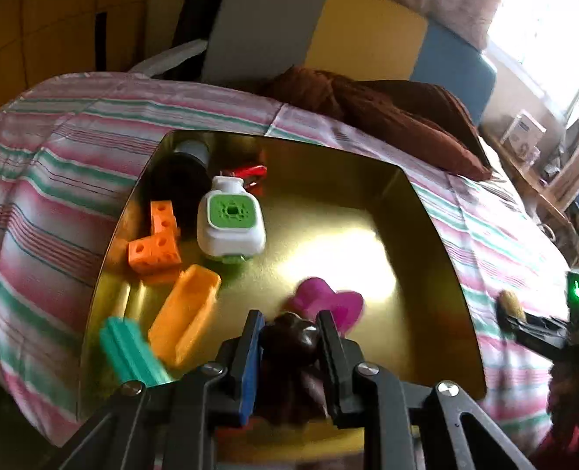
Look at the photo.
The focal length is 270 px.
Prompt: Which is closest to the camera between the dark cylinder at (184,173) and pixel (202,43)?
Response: the dark cylinder at (184,173)

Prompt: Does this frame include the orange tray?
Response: yes

